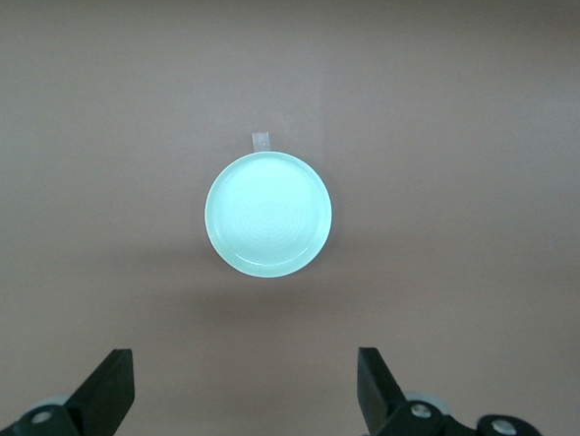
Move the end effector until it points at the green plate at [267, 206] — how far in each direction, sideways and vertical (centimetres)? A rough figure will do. right: 1; up: 4
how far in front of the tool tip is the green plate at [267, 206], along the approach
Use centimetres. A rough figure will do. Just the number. 41
